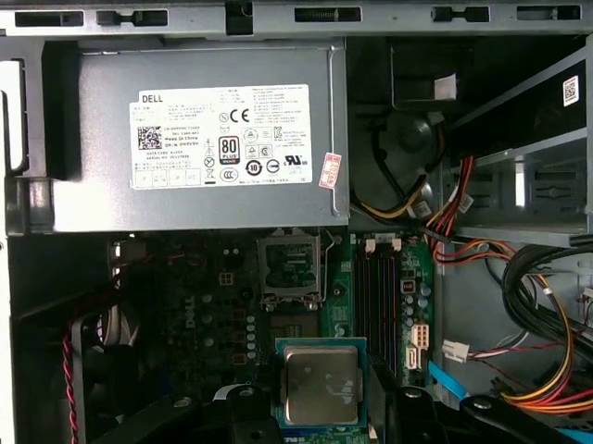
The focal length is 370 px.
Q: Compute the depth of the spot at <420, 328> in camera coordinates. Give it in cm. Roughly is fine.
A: 29 cm.
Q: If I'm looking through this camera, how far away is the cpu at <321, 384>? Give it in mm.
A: 147 mm.
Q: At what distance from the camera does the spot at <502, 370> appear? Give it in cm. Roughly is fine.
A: 32 cm.
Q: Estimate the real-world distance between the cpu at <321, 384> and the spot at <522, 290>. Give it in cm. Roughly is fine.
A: 23 cm.
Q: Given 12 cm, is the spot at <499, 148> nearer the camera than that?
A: No.
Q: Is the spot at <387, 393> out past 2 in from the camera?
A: Yes.
